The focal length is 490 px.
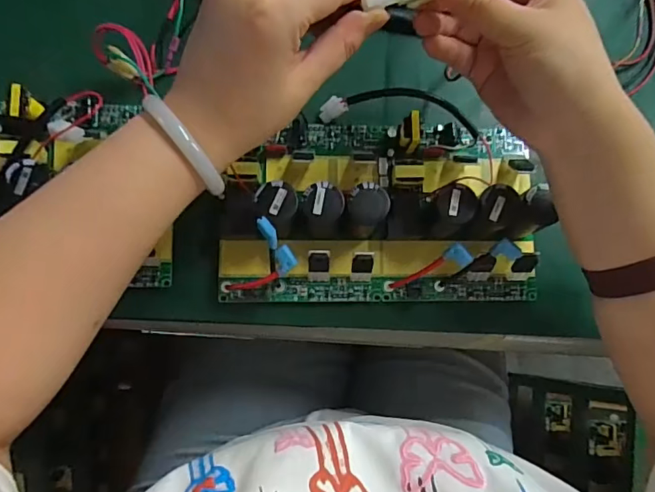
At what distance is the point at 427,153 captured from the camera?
38.6cm

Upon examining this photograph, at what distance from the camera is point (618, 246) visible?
0.28m

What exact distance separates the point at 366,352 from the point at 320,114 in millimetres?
276

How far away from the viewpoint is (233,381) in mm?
521

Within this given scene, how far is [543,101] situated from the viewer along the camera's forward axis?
0.27 m

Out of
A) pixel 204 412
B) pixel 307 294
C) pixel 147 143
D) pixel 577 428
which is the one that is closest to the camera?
pixel 147 143

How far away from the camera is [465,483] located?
0.823ft

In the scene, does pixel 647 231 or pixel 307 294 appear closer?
pixel 647 231

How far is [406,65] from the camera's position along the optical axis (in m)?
0.40

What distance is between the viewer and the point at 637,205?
26.3 centimetres

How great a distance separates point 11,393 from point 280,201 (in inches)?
7.08

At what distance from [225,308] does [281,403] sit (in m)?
0.19

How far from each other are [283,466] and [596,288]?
0.22 meters

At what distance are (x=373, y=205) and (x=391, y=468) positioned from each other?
0.17 m

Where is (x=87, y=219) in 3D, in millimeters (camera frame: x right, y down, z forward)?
(-114, -12, 238)

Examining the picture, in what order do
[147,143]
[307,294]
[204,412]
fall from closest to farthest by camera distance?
[147,143], [307,294], [204,412]

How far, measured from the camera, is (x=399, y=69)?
1.310ft

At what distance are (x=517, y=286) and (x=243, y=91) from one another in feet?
0.82

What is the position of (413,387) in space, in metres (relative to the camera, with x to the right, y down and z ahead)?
(0.095, 0.157, 0.526)

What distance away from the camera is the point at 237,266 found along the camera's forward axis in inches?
14.46

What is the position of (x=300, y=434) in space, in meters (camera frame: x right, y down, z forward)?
(-0.015, 0.108, 0.273)

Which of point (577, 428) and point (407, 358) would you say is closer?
point (407, 358)
